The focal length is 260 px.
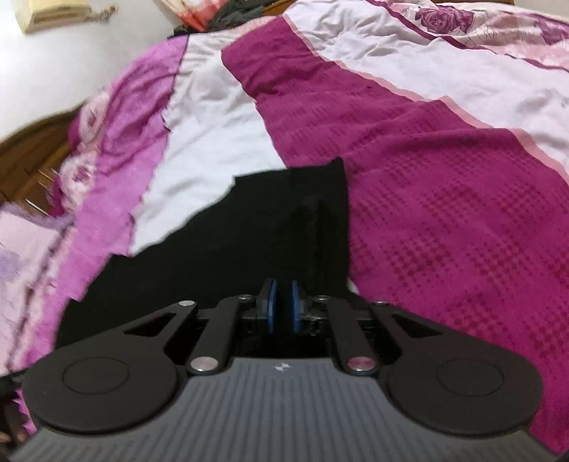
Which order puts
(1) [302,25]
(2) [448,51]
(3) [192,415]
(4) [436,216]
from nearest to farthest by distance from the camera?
(3) [192,415], (4) [436,216], (2) [448,51], (1) [302,25]

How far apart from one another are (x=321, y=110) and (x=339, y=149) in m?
0.10

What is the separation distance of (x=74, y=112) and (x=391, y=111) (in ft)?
6.40

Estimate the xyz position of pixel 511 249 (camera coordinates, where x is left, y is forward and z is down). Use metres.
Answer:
(-0.139, 0.116, 0.016)

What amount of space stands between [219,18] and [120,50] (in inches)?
45.26

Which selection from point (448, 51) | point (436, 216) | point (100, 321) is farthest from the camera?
point (448, 51)

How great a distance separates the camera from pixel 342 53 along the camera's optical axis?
0.45 metres

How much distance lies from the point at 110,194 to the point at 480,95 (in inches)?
35.78

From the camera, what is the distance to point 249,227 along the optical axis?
0.24 meters

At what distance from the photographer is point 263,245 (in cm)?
21.3

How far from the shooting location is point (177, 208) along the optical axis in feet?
1.27

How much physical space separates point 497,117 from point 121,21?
318.6 centimetres

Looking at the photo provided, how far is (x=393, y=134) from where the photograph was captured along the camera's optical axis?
0.23m

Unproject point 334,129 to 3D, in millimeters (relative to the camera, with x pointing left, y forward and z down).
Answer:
(-60, 294, -108)

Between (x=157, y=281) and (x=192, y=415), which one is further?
(x=157, y=281)

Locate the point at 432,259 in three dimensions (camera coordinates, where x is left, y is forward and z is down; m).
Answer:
(-0.091, 0.144, 0.023)

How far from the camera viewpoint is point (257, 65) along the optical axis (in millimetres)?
498

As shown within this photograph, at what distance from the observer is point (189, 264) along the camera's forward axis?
0.26m

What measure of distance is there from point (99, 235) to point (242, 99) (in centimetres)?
45.9

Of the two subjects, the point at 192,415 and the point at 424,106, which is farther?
the point at 424,106

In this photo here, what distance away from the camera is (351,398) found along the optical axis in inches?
1.73

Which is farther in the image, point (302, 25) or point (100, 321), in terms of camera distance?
point (302, 25)

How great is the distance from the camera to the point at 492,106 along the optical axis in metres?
0.18
